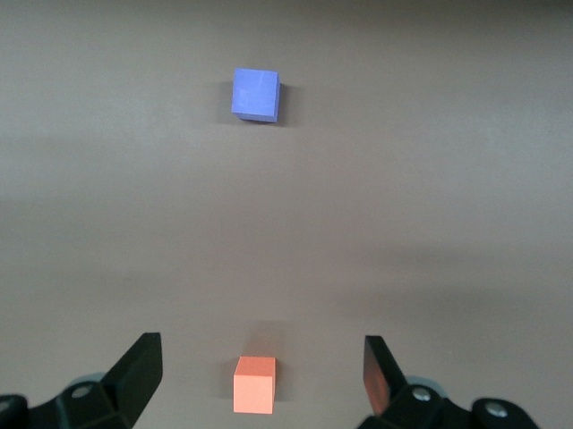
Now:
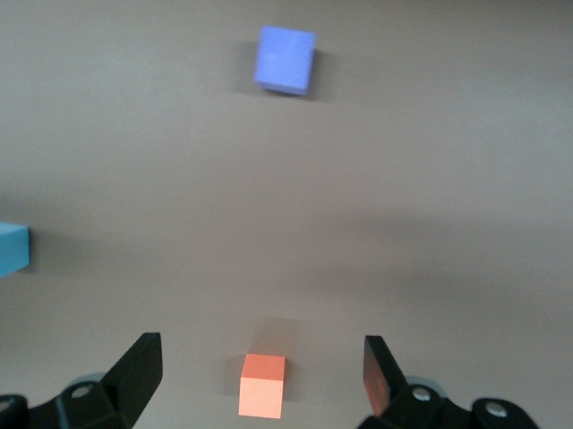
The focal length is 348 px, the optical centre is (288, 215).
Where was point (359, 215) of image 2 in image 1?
[332, 222]
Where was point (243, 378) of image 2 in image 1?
[235, 376]
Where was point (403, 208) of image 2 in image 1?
[370, 214]
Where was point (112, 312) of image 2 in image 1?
[117, 323]
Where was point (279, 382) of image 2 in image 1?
[270, 378]
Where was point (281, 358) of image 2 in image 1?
[272, 359]
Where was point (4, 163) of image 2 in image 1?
[24, 194]
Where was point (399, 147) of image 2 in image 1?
[361, 161]
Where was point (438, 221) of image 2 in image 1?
[402, 223]
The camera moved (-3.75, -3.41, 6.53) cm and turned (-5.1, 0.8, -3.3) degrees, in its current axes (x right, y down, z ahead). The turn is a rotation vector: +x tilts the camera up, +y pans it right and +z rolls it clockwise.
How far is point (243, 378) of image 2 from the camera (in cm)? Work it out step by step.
Same point in image 1: (235, 376)
Lens distortion: small
With the camera's turn undone = (235, 376) rotated by (5.1, -0.8, 3.3) degrees = (224, 337)
Disparity in y = 337 - 378 = -41 px
Pixels from centre = 337 - 215 = 122 px
Depth = (focal length * move down - pixels from centre * move ahead) / disparity = (348 * (-3.41) - 122 * 6.53) / (-41) = (-1186.68 - 796.66) / (-41) = -1983.34 / (-41) = 48.4 cm
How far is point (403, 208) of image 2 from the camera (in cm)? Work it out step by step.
Same point in image 1: (370, 214)
Lens distortion: small
With the camera's turn undone = (370, 214) rotated by (5.1, -0.8, 3.3) degrees = (366, 188)
Disparity in x = 366 - 403 = -37 px
Pixels from centre = 366 - 288 = 78 px
Depth = (focal length * move right - pixels from centre * move ahead) / disparity = (348 * (-3.75) - 78 * 6.53) / (-37) = (-1305 - 509.34) / (-37) = -1814.34 / (-37) = 49.0 cm
